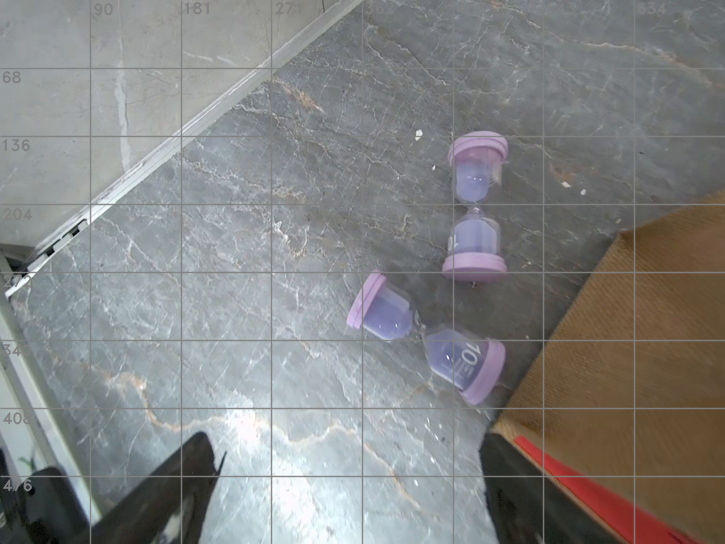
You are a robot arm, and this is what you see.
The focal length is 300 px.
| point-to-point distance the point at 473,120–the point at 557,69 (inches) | 3.6 |
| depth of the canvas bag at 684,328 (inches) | 6.9 |
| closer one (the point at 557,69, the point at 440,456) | point at 440,456 |
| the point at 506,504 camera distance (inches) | 3.2 |
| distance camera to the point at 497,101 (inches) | 11.1 |
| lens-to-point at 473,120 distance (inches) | 11.0 |
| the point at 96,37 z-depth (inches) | 9.7 |
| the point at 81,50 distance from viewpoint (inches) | 9.7 |
